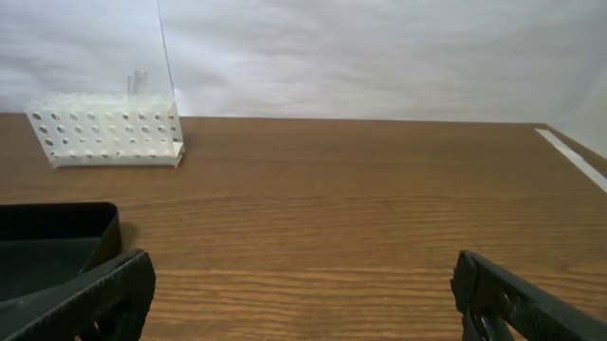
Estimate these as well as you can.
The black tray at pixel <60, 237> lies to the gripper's left.
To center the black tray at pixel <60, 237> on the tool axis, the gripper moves 0.263m to the left and 0.143m down.
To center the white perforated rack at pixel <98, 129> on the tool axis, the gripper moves 0.291m to the left and 0.076m down.
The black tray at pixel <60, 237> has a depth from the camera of 0.330m.
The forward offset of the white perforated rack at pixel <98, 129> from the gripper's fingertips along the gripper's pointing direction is 0.329m.
